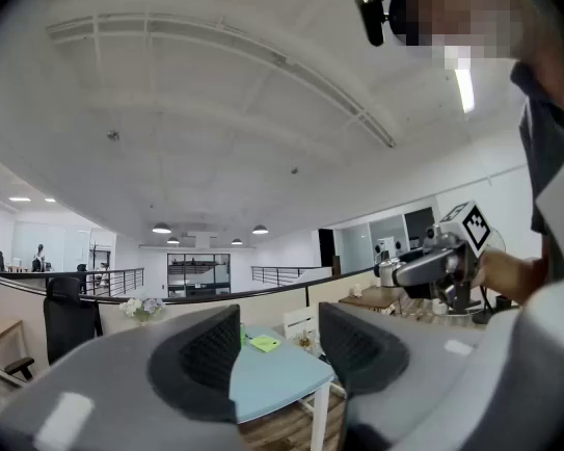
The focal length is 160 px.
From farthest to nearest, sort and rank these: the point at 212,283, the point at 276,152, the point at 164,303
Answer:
the point at 212,283, the point at 276,152, the point at 164,303

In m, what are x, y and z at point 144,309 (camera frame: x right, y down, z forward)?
(-0.848, 0.521, 0.696)

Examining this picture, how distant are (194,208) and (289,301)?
499.8 centimetres

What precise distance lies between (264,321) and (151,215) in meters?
5.890

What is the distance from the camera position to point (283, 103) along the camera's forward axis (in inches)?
84.03

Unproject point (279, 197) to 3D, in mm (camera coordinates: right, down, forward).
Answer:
(-67, -926, 5171)

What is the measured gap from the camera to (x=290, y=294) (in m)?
1.416

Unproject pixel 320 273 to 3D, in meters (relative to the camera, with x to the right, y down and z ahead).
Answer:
(0.922, 1.150, 3.582)

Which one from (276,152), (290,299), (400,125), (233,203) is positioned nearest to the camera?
(290,299)

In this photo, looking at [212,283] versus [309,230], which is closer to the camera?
[309,230]

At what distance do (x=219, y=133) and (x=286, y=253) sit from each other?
15.469ft

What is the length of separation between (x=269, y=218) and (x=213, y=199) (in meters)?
2.510

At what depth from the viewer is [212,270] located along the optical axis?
6.528m

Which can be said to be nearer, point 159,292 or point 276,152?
point 276,152

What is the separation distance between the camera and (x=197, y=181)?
3.762m

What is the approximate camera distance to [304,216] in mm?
4905

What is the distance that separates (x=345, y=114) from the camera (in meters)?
2.342

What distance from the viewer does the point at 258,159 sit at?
3408 mm

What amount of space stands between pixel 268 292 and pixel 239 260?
6006 millimetres

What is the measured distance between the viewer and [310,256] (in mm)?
5094

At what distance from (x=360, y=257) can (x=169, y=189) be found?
641.9 centimetres

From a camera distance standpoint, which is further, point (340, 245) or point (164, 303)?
point (340, 245)

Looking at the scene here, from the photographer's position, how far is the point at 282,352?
2.383 ft
